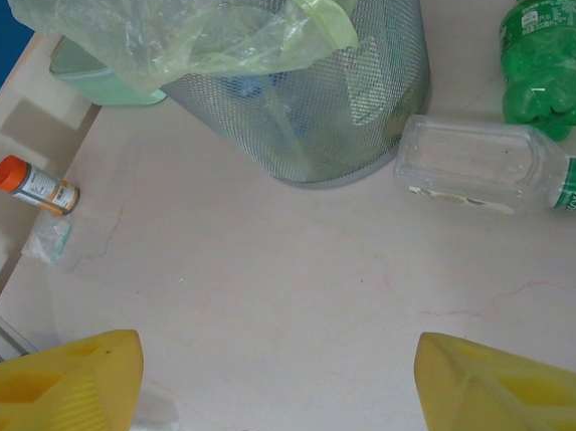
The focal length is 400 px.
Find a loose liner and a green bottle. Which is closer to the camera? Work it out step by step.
Loose liner: at (155, 19), depth ≈ 17.4 cm
Green bottle: at (547, 49), depth ≈ 29.9 cm
Comparison: 17.4 < 29.9
Closer: loose liner
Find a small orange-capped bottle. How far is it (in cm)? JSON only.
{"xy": [36, 187], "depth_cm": 57.3}
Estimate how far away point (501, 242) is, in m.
0.311
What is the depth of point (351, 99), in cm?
29.7
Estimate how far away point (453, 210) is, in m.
0.339
